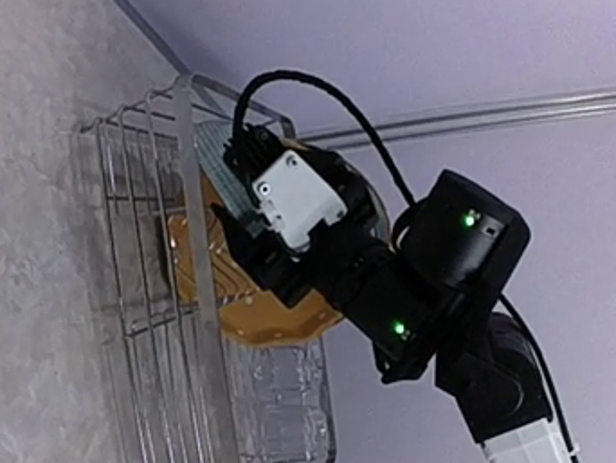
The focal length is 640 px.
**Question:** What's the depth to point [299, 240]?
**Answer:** Roughly 43 cm.

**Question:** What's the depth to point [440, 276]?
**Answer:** Roughly 39 cm.

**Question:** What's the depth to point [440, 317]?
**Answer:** Roughly 41 cm.

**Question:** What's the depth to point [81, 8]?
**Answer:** Roughly 51 cm.

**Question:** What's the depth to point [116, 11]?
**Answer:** Roughly 57 cm.

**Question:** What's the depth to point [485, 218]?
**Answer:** Roughly 38 cm.

